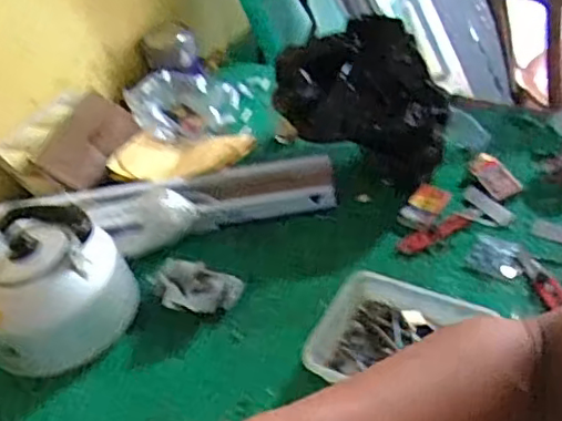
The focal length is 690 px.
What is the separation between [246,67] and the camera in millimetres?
1559

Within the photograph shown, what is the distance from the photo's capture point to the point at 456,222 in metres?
1.082

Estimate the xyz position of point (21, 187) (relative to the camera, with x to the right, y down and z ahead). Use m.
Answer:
(-0.477, -0.043, 1.308)

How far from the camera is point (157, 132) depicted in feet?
4.513

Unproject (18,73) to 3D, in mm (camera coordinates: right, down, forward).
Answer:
(-484, -254, 1301)

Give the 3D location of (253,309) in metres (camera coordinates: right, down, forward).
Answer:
(-0.039, 0.145, 1.018)

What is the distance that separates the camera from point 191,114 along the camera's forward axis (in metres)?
1.413

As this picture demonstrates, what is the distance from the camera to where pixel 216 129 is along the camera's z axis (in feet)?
4.684

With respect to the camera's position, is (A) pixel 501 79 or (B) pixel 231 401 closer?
(B) pixel 231 401

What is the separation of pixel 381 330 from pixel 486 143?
1.461 ft

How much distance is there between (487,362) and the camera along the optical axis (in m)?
0.358

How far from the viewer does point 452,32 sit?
6.565 ft

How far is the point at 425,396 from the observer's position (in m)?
0.345

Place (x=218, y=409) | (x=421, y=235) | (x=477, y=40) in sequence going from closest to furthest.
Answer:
(x=218, y=409) → (x=421, y=235) → (x=477, y=40)

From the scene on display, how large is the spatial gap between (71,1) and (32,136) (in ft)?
0.976

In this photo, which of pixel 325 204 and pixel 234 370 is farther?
pixel 325 204

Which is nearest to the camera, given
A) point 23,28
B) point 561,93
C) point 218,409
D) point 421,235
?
point 218,409

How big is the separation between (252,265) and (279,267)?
5.0cm

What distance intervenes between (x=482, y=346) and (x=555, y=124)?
90.1cm

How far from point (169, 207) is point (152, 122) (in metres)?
0.283

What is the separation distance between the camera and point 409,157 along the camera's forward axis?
114.7 cm

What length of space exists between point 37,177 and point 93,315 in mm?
433
